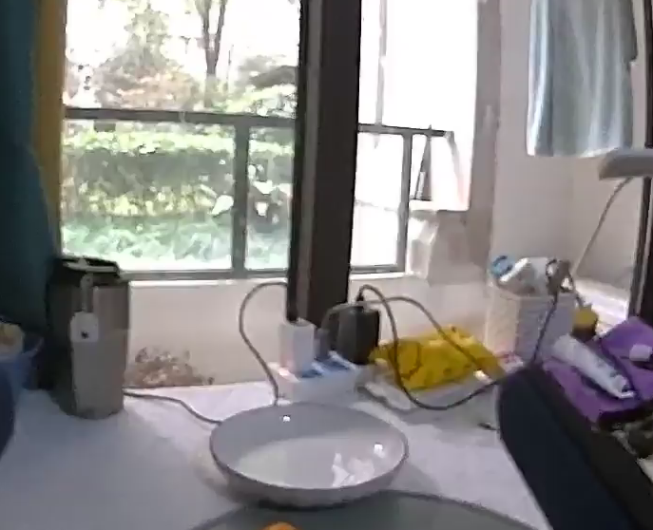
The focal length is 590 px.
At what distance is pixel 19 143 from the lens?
0.495 meters

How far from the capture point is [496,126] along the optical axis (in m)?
2.314

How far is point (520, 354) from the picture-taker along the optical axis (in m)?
0.728

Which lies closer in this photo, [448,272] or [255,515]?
[255,515]

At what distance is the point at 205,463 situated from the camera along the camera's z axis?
515 millimetres

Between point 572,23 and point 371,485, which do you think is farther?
point 572,23

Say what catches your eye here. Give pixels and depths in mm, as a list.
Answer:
- empty white bowl (307, 455): 537 mm

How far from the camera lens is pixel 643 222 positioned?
1174mm

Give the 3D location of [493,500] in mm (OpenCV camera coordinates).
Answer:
(152, 208, 472)

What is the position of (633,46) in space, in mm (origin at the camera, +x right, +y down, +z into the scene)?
(982, -644, 1542)

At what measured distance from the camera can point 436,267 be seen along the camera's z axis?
248.1cm

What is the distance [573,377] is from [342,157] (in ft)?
1.358

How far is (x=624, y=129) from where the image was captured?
5.263 feet

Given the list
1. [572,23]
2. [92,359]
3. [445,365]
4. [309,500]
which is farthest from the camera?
[572,23]

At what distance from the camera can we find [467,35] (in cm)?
210.1

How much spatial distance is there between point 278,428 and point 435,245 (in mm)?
2002

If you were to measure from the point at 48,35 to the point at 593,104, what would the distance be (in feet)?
5.676

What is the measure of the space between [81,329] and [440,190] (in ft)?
6.889
